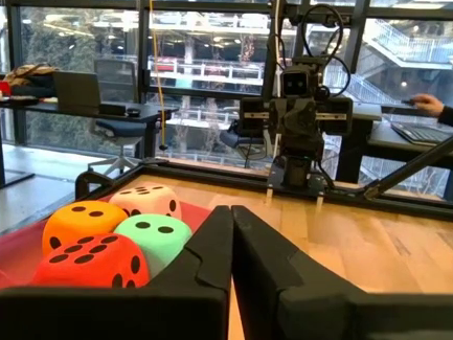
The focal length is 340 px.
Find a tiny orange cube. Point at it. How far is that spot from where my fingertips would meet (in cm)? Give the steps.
Where the fingertips would meet: at (225, 221), depth ≈ 11.0 cm
Tiny orange cube: at (85, 219), depth ≈ 34.6 cm
Ahead = object depth − fingertip depth = 34.6 − 11.0 = 23.6 cm
Right of the fingertips ≈ -12.2 cm
Down from the fingertips ≈ 3.9 cm
Straight-line distance = √(ahead² + right² + down²) = √(23.6² + (-12.2)² + 3.9²) = 26.9 cm
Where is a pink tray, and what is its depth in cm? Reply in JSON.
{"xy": [8, 256], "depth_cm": 35.2}
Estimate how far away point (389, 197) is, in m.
0.696
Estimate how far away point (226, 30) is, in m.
2.529
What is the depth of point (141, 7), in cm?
265.5
